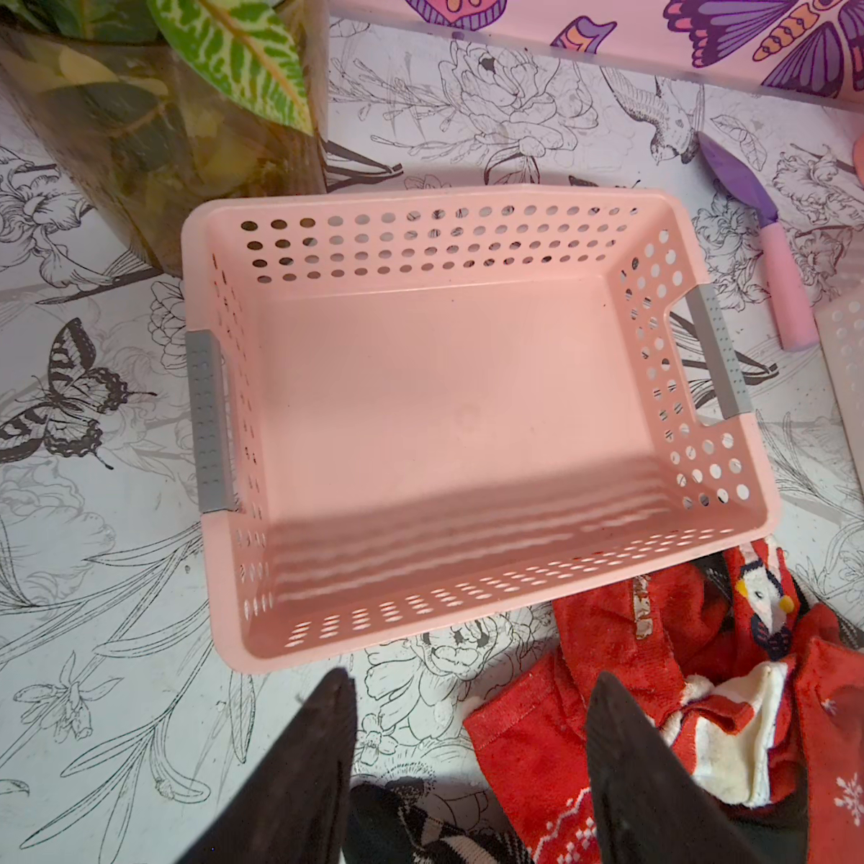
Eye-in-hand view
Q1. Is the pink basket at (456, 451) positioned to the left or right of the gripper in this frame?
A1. left

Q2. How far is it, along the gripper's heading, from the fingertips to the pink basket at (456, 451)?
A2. 21.5 centimetres

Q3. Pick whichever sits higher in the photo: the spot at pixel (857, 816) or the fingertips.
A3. the fingertips

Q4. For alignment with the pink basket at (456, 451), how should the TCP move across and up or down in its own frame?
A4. left: 1.2 centimetres, down: 7.2 centimetres

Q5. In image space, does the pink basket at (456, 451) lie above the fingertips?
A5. yes

